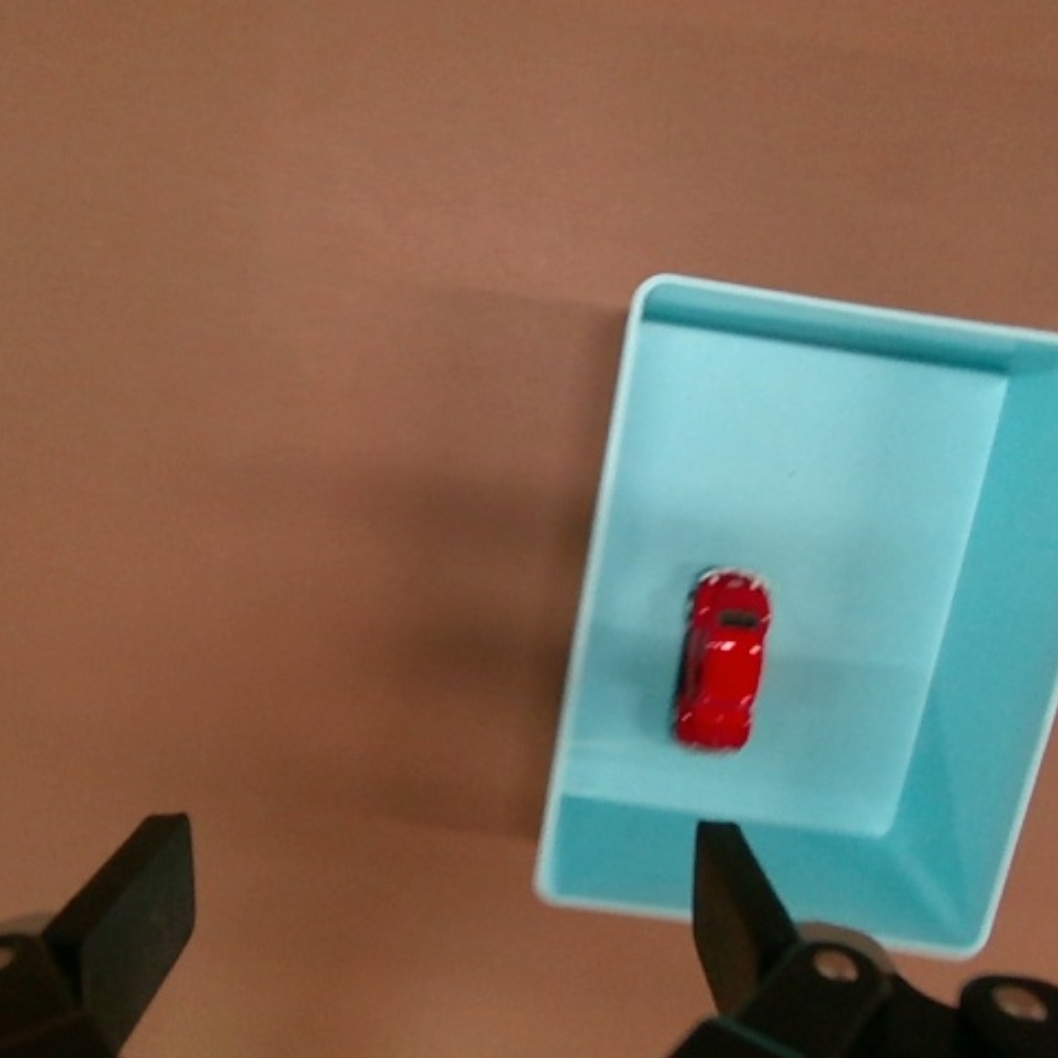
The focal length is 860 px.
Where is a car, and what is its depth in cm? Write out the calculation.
Position in the image: (730, 605)
Opposite edges: (709, 748), (736, 569)
Span in the image = √((736 − 709)² + (748 − 569)²) = 181 px
True span ≈ 10.3 cm
Depth = focal length × true span ÷ span in the image = 860 × 10.3 ÷ 181 = 48.9 cm
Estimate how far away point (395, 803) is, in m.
0.54
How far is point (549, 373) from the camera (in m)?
0.49
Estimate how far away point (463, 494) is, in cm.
50.2
